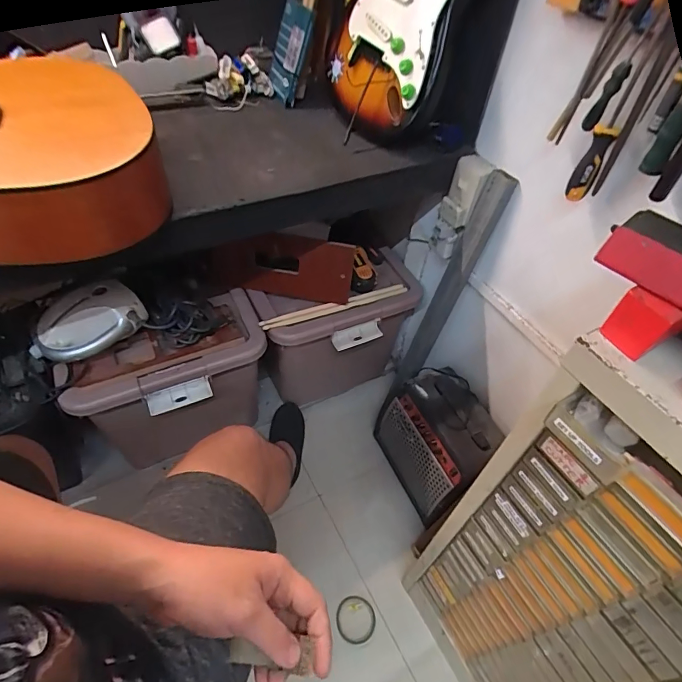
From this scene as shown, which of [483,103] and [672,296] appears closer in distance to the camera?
[672,296]

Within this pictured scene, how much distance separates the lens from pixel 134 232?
0.546m

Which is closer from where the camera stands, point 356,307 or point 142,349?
point 142,349

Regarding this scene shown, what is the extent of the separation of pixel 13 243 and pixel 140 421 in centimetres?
57.8

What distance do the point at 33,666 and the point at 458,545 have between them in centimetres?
60.6

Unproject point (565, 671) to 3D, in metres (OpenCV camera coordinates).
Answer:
(0.293, 0.433, 0.563)

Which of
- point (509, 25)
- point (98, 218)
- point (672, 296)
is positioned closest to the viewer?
point (672, 296)

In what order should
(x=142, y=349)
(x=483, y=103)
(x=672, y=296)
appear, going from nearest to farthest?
(x=672, y=296) → (x=483, y=103) → (x=142, y=349)

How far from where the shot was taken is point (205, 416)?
3.505 feet

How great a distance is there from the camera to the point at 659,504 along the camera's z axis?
0.339m

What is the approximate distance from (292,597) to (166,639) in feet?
0.531

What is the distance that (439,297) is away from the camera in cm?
105.5

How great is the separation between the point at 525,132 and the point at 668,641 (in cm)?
76.6

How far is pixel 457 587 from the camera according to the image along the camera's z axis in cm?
77.8

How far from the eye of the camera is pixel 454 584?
2.572 feet

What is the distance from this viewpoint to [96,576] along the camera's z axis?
0.336 meters

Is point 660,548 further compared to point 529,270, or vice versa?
point 529,270

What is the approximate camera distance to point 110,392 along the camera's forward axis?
2.828ft

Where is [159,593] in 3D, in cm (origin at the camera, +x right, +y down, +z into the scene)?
(-14.0, 19.5, 33.3)

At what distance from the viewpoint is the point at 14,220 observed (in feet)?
1.612

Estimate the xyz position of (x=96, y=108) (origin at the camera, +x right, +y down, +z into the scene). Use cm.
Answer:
(-35.5, -33.6, 62.4)

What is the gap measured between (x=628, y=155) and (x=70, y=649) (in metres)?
0.834

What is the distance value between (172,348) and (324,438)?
0.539m
